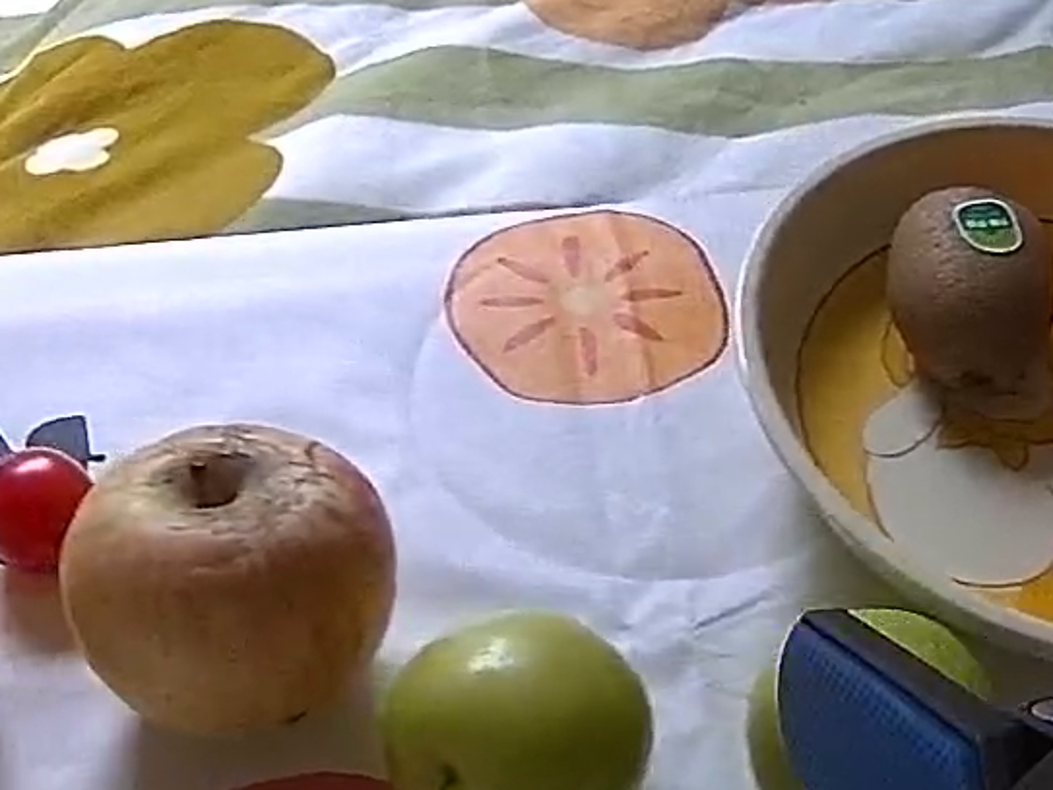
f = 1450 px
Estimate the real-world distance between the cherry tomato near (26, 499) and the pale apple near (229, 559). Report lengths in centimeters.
Measured point to point, the cherry tomato near (26, 499) and the pale apple near (229, 559) are 8.8 centimeters apart.
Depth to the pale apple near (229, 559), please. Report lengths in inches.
The estimated depth of the pale apple near (229, 559) from the camera is 11.2 inches.
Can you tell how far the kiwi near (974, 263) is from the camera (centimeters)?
From where the picture was taken, the kiwi near (974, 263) is about 35.8 centimeters away.
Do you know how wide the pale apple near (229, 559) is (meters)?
A gripper closing on the pale apple near (229, 559) needs an opening of about 0.070 meters.
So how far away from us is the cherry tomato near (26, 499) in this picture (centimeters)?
The distance from the camera to the cherry tomato near (26, 499) is 35.2 centimeters.
